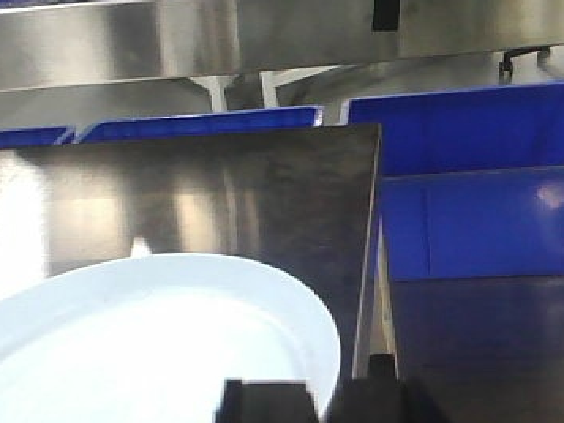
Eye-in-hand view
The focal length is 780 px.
In the actual world, the spot at pixel (293,406) is how far from the side bin at pixel (526,188)? Use mm. Number only.
992

Estimate the camera's range to the side bin at pixel (526,188). Use mm. Number only.
1040

Camera-wise, the spot at pixel (180,314) or the spot at pixel (403,406), which is closer?
spot at pixel (403,406)

